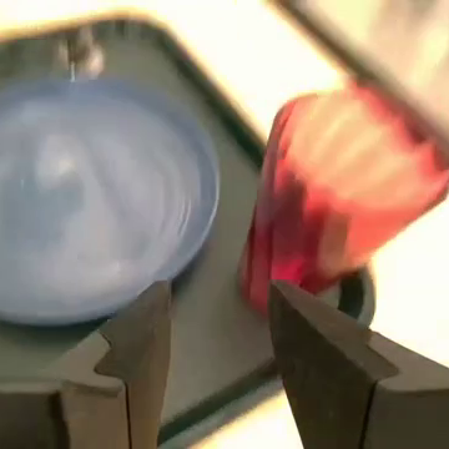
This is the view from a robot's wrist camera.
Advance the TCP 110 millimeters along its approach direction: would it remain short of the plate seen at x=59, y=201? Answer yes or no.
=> Yes.
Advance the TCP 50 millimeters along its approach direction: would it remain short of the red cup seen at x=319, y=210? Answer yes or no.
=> Yes.
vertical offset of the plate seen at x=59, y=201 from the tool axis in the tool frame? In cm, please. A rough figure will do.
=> Down 4 centimeters.
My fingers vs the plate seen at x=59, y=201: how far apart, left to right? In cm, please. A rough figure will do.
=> Left 11 centimeters.
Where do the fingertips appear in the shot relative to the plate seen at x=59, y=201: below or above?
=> Below.
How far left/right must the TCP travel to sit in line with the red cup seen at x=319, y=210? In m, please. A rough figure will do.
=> Right 0.05 meters.
